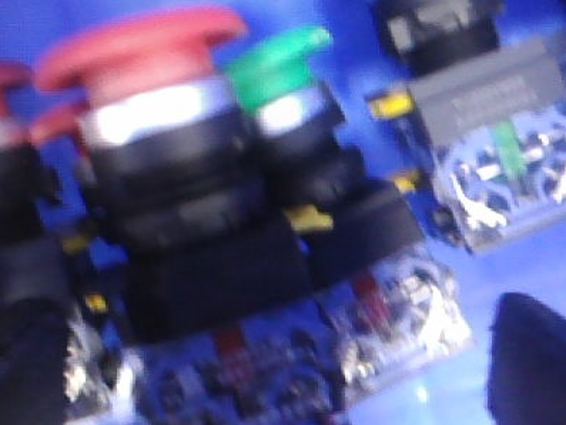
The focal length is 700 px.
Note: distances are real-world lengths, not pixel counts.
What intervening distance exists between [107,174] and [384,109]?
69mm

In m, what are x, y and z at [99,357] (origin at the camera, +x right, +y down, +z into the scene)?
(-0.040, 0.031, 0.152)

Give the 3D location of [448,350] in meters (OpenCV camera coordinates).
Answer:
(0.036, 0.030, 0.154)

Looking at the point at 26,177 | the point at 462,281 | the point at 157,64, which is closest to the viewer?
the point at 157,64

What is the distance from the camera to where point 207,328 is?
4.70 inches

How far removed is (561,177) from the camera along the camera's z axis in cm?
15.8

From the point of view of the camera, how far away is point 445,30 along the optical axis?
0.156 m

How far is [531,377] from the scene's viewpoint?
0.094 meters

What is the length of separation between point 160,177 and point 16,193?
1.84 inches

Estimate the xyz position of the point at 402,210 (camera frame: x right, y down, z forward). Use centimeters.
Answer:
(2.6, -0.1, 15.4)

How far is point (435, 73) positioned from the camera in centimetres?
15.8

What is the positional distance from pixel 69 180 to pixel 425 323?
3.50 inches

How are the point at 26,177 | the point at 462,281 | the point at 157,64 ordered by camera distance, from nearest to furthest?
the point at 157,64
the point at 26,177
the point at 462,281

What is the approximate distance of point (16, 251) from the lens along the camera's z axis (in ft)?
0.472

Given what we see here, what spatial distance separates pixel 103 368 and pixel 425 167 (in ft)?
0.278

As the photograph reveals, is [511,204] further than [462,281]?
No

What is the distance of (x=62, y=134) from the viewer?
5.80 inches

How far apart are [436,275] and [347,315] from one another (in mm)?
22

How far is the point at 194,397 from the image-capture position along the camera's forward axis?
0.121 metres

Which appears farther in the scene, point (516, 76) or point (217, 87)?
point (516, 76)

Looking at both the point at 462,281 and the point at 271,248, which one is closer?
the point at 271,248

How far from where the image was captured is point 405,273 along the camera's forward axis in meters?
0.154

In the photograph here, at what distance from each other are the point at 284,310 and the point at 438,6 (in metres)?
0.079
